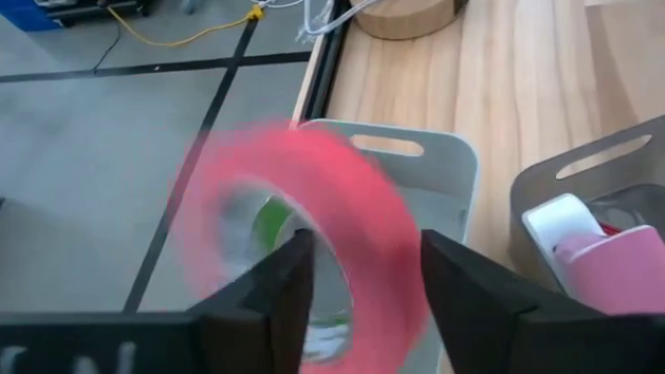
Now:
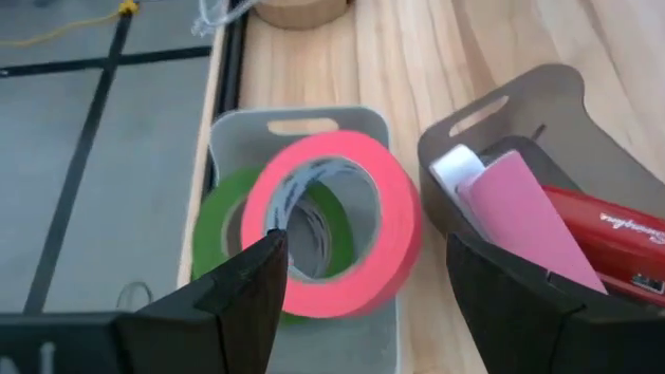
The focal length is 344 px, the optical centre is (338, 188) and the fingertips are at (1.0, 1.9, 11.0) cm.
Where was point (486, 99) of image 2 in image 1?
[618, 138]
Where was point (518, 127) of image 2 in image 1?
[658, 175]
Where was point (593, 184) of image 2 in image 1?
out of view
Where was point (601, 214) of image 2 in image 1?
out of view
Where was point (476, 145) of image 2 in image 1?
[593, 191]
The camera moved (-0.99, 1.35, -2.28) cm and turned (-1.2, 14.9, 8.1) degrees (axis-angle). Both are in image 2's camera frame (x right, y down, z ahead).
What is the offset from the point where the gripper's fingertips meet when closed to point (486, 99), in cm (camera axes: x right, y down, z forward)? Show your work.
Same point in image 1: (618, 138)
Lens distortion: small
Corrected for the turn = (618, 138) rotated by (1.2, -14.9, -8.1) degrees = (486, 111)
Parallax in y = 111 − 99 = 12 px
Pixels from centre = 111 − 188 = -77 px
Depth = (focal length × move down − pixels from centre × move ahead) / parallax = (344 × 1.35 − (-77) × (-2.28)) / 12 = (464.4 − 175.56) / 12 = 288.84 / 12 = 24.1 cm
Right of the camera = (x − centre x) × depth / focal length = (486 − 338) × 24.1 / 344 = 10.4 cm
Down from the camera = (y − centre y) × depth / focal length = (99 − 188) × 24.1 / 344 = -6.2 cm
Offset = (right, down, depth) − fingertips = (10.4, -6.2, 24.1) − (1.0, 1.9, 11.0) = (9.4, -8.1, 13.1) cm
Between the fingers? no
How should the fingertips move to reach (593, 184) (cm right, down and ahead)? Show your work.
Same point in image 1: out of view, so can't triangulate
Depth by eye ≈ 27.6 cm
Right of the camera ≈ 20.7 cm
Down from the camera ≈ -0.4 cm
Offset = (right, down, depth) − fingertips = (20.7, -0.4, 27.6) − (1.0, 1.9, 11.0) = (19.7, -2.3, 16.6) cm
Between the fingers? no
